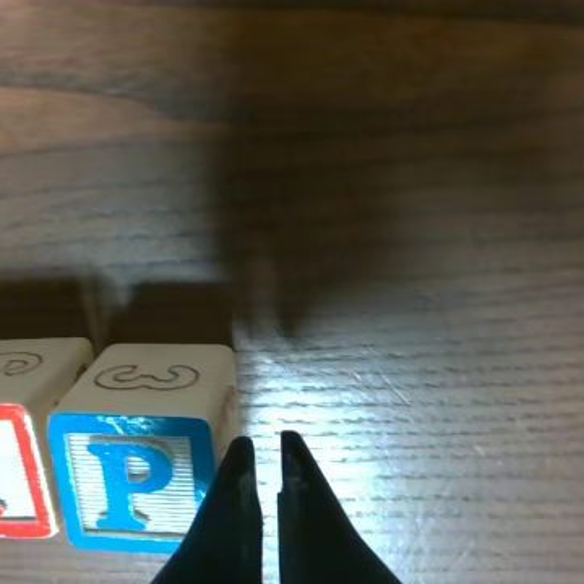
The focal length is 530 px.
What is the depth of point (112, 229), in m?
0.11
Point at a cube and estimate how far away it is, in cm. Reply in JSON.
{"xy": [145, 422], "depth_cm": 9.0}
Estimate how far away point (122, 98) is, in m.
0.10
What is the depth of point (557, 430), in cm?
11.5
